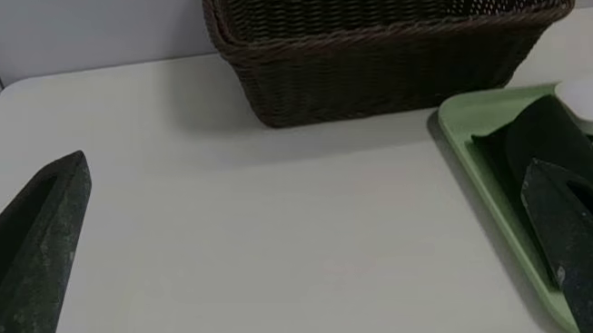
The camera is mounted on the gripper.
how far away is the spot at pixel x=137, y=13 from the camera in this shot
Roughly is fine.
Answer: 24 inches.
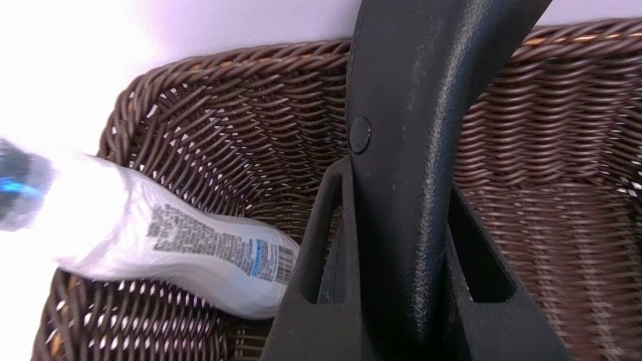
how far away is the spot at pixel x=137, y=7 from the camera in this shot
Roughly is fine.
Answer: 8 inches.
